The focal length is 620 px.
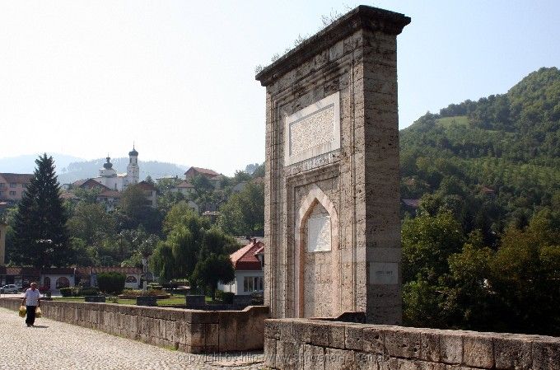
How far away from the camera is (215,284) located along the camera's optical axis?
171ft

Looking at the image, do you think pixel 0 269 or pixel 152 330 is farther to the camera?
pixel 0 269

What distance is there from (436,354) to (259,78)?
29.4 feet

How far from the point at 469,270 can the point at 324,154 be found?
27.4 m

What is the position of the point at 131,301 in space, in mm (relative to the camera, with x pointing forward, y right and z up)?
(48156, -11586, -9050)

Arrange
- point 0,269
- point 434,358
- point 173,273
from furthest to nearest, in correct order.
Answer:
1. point 0,269
2. point 173,273
3. point 434,358

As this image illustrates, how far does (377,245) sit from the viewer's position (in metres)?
9.73

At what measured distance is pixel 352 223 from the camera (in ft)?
32.7

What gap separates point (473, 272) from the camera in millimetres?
35844

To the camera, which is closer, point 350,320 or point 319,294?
point 350,320

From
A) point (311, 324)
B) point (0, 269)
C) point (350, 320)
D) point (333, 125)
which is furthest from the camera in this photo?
point (0, 269)

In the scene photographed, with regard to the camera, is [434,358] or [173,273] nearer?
[434,358]

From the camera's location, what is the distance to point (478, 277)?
118ft

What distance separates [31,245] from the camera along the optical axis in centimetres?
7431

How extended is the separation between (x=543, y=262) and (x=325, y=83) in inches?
1124

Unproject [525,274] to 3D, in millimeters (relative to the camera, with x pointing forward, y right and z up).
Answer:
(35469, 14064, -5153)

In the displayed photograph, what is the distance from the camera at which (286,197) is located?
12.3 metres

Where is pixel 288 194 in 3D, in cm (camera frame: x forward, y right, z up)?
(1226, 17, -20)

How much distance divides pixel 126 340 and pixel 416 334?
28.6ft

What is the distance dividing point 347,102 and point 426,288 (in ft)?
94.4

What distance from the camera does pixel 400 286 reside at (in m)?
9.70

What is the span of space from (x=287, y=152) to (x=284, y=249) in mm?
1945

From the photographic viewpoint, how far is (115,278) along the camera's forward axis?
5666 centimetres
